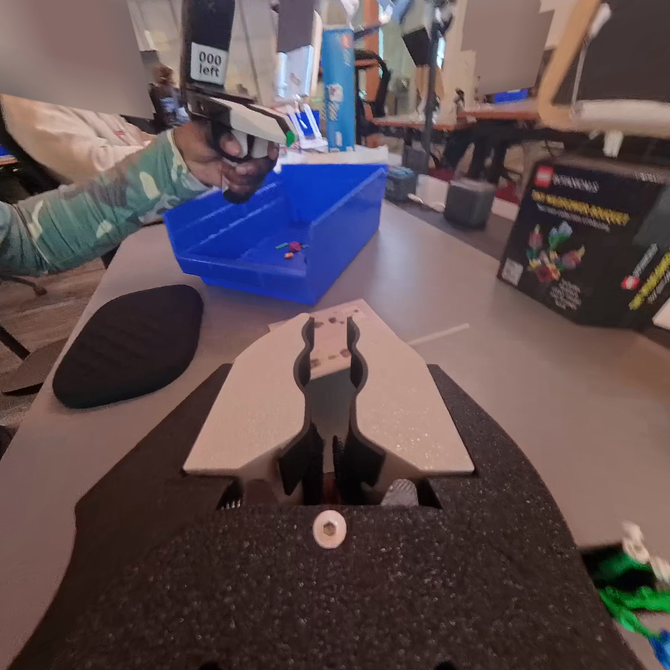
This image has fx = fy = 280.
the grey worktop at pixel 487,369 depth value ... 25 cm.
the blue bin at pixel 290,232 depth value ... 54 cm.
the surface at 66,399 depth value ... 25 cm.
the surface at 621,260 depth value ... 24 cm.
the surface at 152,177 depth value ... 35 cm.
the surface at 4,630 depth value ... 15 cm.
